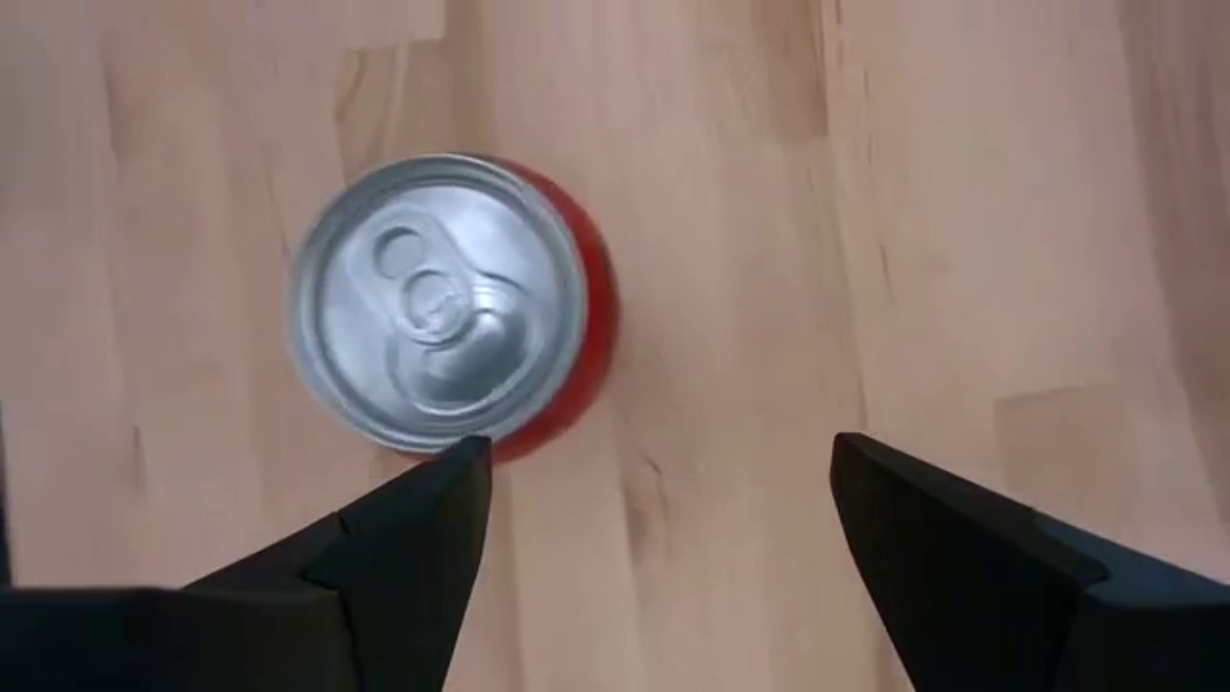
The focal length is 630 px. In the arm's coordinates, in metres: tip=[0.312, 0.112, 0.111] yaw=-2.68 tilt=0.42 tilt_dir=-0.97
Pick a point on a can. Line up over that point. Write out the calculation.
Can: at (454, 314)
Spot straight below the gripper: (660, 416)
Error right in the picture: about -0.040 m
Error up in the picture: about 0.025 m
Picture right, in the arm's axes = (cos(yaw), sin(yaw)) = (cos(-2.68), sin(-2.68)) = (-0.895, -0.445)
Picture up, in the arm's axes = (-sin(yaw), cos(yaw)) = (0.445, -0.895)
Move = error right * picture right + error up * picture up = -0.040 * (-0.895, -0.445) + 0.025 * (0.445, -0.895) = (0.047, -0.005) m
New position = tip + move = (0.312, 0.112) + (0.047, -0.005) = (0.359, 0.107) m
Length of the move = sqrt(0.047^2 + (-0.005)^2) = 0.047 m
Lined up before moving (within 0.02 m)? 0.047 >= 0.02, so no
